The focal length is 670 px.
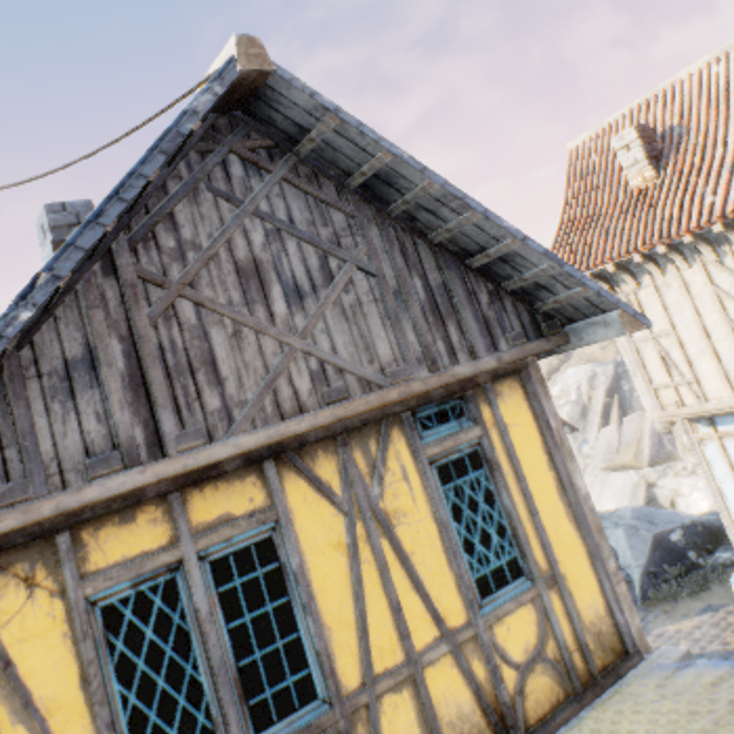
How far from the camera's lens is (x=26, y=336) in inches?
164

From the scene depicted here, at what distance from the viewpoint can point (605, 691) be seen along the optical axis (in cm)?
672

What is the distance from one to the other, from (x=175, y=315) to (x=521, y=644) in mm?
4080

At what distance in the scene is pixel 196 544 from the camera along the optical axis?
484 centimetres

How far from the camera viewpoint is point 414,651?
224 inches

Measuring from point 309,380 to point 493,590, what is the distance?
2504 millimetres

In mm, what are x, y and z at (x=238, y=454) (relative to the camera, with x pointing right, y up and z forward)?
(-949, -598, 4862)

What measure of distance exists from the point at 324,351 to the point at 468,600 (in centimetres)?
242

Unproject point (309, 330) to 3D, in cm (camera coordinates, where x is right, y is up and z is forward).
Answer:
(-50, 32, 546)

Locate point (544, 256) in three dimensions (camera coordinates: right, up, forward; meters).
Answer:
(1.58, 1.05, 6.34)

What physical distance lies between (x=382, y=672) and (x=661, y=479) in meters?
41.5

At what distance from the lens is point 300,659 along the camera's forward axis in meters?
5.16

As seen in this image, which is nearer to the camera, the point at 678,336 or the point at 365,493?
the point at 365,493

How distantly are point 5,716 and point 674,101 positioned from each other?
46.7 ft

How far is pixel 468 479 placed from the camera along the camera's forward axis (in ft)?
21.1

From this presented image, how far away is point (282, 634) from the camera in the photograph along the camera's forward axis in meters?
5.12

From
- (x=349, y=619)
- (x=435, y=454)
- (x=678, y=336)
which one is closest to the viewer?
(x=349, y=619)

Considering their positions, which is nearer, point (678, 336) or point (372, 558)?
point (372, 558)

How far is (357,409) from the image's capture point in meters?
5.53

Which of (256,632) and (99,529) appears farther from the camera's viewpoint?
(256,632)

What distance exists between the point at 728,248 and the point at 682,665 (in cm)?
749

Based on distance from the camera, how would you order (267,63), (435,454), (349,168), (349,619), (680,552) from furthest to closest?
(680,552) > (435,454) > (349,168) > (349,619) > (267,63)

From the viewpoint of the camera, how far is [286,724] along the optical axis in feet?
16.4
